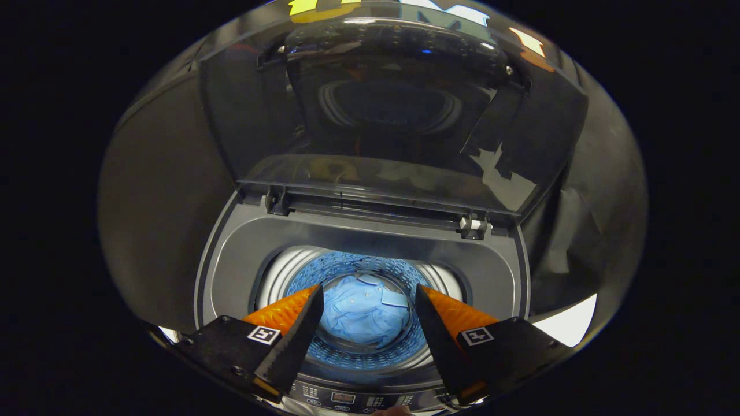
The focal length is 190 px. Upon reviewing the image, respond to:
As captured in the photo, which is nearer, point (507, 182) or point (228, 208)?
point (507, 182)

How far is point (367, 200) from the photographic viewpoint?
21.1 centimetres

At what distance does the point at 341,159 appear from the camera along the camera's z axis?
17.3 centimetres

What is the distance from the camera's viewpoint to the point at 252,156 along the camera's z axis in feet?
0.554

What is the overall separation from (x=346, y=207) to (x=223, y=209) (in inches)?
6.77

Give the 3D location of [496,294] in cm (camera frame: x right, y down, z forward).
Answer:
(15.2, 11.4, 18.3)

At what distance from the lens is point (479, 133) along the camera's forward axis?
12.9cm

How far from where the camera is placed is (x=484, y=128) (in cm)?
12.3

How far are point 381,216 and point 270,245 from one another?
0.161m

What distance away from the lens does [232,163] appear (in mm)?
174

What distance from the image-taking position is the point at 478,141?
0.136m

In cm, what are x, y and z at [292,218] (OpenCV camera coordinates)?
(-9.8, 0.4, 20.9)

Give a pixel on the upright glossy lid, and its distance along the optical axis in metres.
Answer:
(392, 116), 0.131 metres

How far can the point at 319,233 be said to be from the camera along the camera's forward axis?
0.728ft

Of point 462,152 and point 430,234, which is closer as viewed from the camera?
point 462,152

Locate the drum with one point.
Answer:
(324, 272)

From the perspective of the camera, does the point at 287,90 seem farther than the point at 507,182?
No

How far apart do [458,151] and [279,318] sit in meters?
0.202

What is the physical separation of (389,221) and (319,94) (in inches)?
6.56
